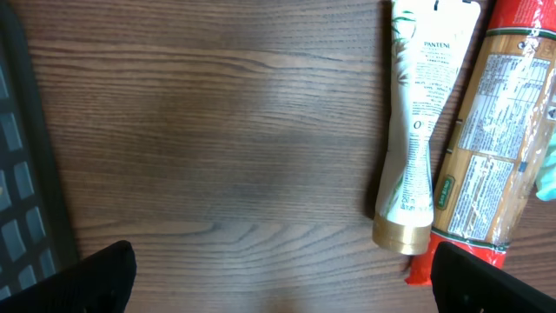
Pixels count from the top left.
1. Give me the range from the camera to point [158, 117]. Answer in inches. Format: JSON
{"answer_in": 10.0}
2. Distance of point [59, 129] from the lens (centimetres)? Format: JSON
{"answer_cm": 25.2}
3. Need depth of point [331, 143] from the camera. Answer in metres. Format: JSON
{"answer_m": 0.265}
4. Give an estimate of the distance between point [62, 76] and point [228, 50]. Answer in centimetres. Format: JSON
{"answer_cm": 14.6}
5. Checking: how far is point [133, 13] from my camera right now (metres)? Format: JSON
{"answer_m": 0.232}
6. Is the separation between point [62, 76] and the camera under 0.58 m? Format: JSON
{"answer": true}
